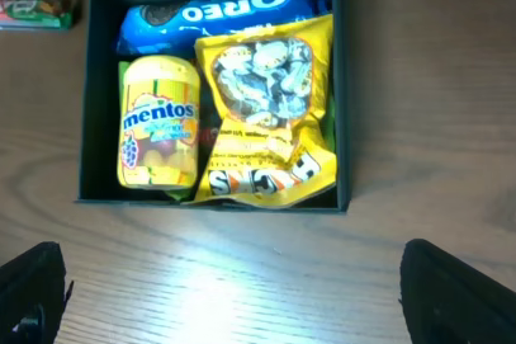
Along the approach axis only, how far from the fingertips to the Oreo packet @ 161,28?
27.5 cm
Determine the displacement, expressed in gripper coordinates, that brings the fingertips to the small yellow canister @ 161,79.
left: 4.8 cm; down: 2.2 cm; forward: 20.6 cm
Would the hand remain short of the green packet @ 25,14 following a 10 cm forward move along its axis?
yes
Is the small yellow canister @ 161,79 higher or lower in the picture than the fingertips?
higher
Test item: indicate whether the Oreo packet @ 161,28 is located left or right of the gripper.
left
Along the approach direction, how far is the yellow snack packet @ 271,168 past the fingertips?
17.5 cm
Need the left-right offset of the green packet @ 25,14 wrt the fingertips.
left: 20.9 cm
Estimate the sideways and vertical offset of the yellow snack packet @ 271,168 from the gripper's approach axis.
right: 3.0 cm; down: 7.6 cm
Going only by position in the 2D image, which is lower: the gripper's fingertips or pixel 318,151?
the gripper's fingertips
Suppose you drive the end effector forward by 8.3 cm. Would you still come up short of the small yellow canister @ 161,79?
yes
